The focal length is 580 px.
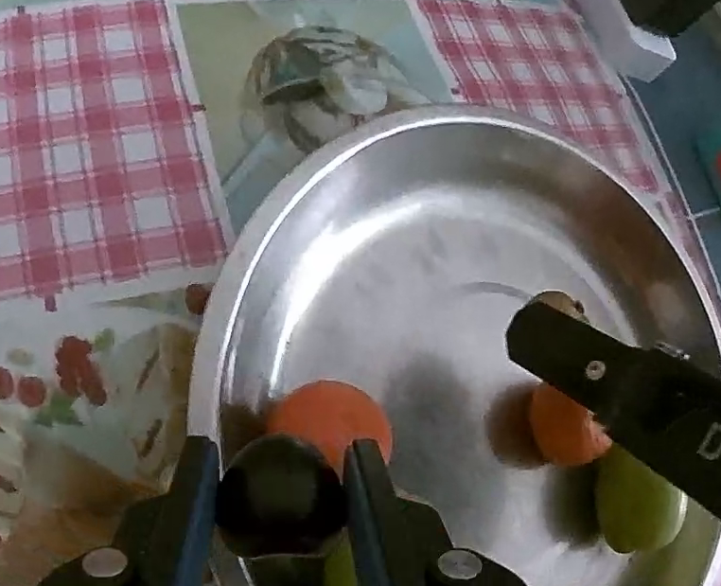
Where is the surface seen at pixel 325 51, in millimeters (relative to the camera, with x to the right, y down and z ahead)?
(-13, -105, 238)

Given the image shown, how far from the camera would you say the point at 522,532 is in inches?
8.00

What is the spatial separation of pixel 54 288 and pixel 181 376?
50 millimetres

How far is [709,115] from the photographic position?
1.193ft

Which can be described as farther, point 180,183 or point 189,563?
point 180,183

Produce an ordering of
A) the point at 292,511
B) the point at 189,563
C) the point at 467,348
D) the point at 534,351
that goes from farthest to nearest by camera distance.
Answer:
the point at 467,348
the point at 534,351
the point at 292,511
the point at 189,563

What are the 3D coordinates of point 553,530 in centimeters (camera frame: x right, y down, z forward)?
(7.9, 9.2, 20.8)

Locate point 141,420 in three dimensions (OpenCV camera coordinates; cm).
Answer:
(-6.6, 3.9, 16.6)

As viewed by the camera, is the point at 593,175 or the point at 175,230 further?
the point at 593,175

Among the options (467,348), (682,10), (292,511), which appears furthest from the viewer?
(682,10)

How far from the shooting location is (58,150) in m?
0.18

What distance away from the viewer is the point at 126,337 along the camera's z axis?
0.17m

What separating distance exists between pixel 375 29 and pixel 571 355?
18.2 cm

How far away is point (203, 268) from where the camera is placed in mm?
188

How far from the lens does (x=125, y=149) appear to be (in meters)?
0.19

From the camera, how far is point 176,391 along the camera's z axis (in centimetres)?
17.3

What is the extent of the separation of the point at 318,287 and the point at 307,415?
0.05 meters

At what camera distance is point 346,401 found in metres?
0.16

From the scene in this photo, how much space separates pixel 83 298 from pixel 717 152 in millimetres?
366

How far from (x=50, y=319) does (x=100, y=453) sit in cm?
4.5

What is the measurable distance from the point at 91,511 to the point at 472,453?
0.435 ft

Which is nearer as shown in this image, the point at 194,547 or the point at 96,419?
the point at 194,547

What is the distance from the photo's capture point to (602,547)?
21.4 cm
